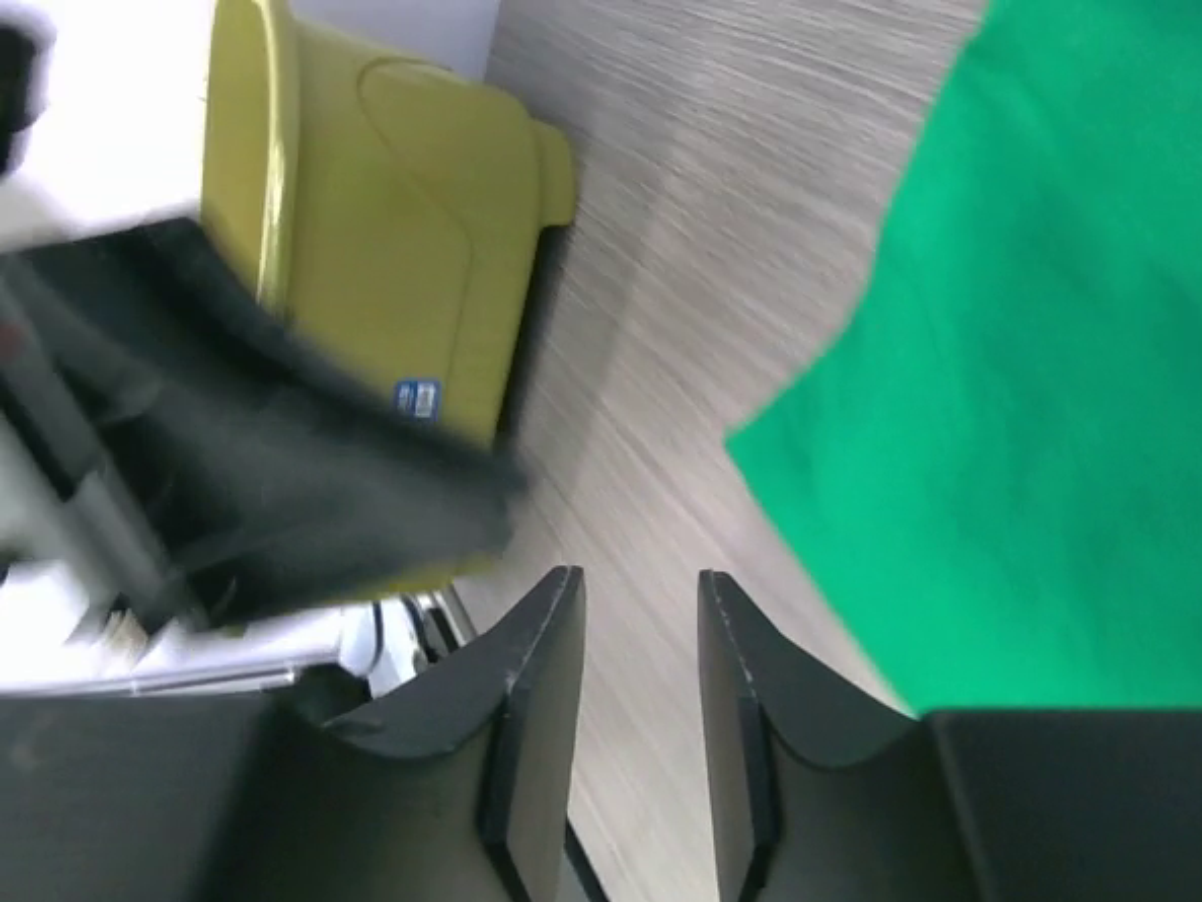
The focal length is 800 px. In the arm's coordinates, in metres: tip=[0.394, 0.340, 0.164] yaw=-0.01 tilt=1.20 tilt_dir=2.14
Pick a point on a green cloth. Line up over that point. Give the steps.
Green cloth: at (1028, 475)
Where the gripper would land: (1000, 558)
Gap right in the image ≈ 0.008 m
Gap up in the image ≈ 0.023 m
Image right, in the arm's axes = (cos(yaw), sin(yaw)) = (cos(-0.01), sin(-0.01)) = (1.000, -0.010)
Image up, in the arm's axes = (-sin(yaw), cos(yaw)) = (0.010, 1.000)
Move = gap right × image right + gap up × image up = 0.008 × (1.000, -0.010) + 0.023 × (0.010, 1.000) = (0.008, 0.023) m
Target = tip + move = (0.394, 0.340) + (0.008, 0.023) = (0.402, 0.363) m
Length of the move = √(0.008² + 0.023²) = 0.024 m
Lined up before moving (within 0.02 m)? 0.024 ≥ 0.02, so no
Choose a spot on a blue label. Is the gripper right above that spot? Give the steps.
Blue label: at (426, 396)
Where the gripper would land: (1000, 558)
Gap right in the image ≈ -0.329 m
Gap up in the image ≈ 0.075 m
Image right, in the arm's axes = (cos(yaw), sin(yaw)) = (cos(-0.01), sin(-0.01)) = (1.000, -0.010)
Image up, in the arm's axes = (-sin(yaw), cos(yaw)) = (0.010, 1.000)
Move = gap right × image right + gap up × image up = -0.329 × (1.000, -0.010) + 0.075 × (0.010, 1.000) = (-0.328, 0.078) m
Target = tip + move = (0.394, 0.340) + (-0.328, 0.078) = (0.066, 0.418) m
Length of the move = √((-0.328)² + 0.078²) = 0.337 m
Lined up (within 0.02 m)? 0.337 ≥ 0.02, so no
